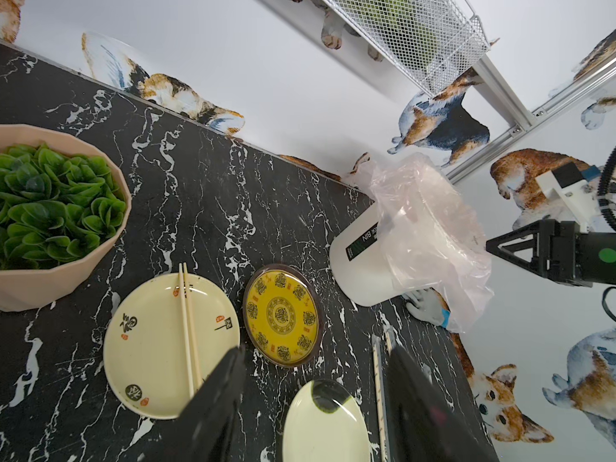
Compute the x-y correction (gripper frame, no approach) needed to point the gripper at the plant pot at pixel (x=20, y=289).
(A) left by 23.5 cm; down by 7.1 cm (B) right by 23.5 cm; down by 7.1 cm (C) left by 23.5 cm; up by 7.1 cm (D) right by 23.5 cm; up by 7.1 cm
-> A
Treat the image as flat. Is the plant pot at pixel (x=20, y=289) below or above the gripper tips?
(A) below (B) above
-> B
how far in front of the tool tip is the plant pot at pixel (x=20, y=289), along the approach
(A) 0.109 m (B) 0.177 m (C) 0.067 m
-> A
